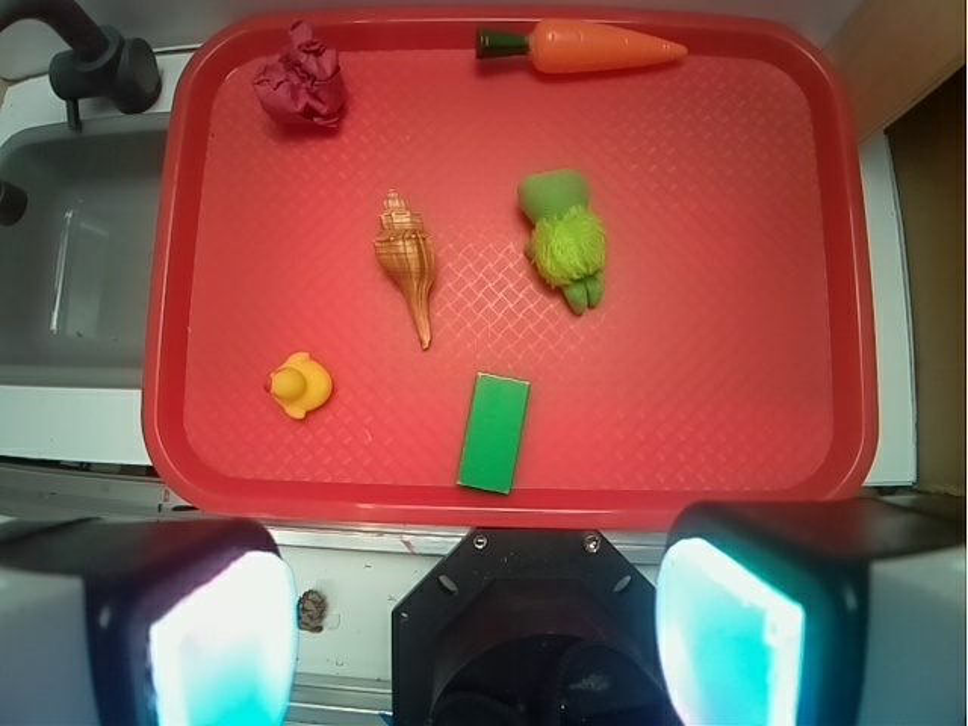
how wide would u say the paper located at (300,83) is Just about 0.05 m.
